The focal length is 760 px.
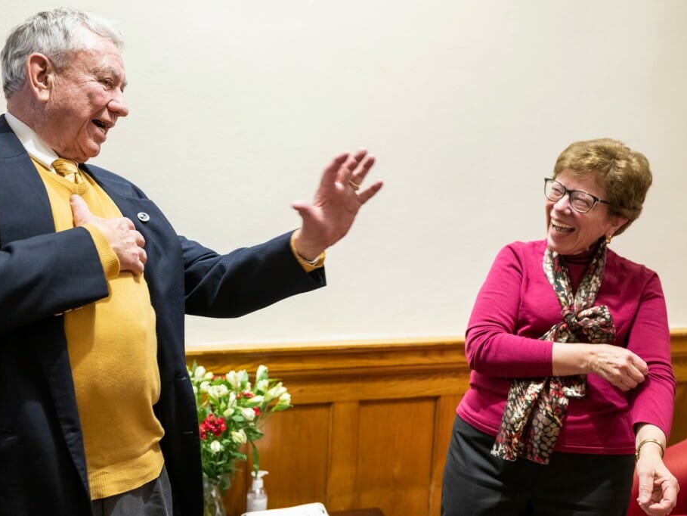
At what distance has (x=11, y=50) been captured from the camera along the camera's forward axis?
4.49 feet

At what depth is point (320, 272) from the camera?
1.49 metres

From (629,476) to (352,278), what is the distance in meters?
1.19

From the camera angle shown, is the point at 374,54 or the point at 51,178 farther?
the point at 374,54

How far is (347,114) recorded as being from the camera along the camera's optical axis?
267 cm

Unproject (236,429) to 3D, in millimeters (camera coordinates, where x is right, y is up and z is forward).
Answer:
(-310, -499, 2201)

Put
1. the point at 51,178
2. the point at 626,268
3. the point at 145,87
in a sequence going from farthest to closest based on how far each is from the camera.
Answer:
the point at 145,87 → the point at 626,268 → the point at 51,178

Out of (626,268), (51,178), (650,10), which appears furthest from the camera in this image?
(650,10)

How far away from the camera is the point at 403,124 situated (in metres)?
2.75

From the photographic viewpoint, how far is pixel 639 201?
1.97 metres

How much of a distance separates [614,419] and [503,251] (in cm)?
51

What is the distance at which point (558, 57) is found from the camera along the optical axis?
9.55 ft

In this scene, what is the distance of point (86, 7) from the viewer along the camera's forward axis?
2.34 m

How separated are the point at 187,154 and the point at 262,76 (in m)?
0.37

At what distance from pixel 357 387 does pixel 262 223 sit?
0.69m

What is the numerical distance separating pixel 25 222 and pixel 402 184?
1.72 metres

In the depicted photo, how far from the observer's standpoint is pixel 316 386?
8.89ft

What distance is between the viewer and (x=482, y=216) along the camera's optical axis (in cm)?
290

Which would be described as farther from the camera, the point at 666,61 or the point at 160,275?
the point at 666,61

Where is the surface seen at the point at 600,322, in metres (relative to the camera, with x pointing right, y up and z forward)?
(0.63, -0.16, 1.86)

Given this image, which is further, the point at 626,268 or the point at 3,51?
the point at 626,268

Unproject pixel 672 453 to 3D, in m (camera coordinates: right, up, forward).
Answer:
(1.16, -0.69, 2.66)

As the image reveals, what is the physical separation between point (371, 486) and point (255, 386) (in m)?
0.68
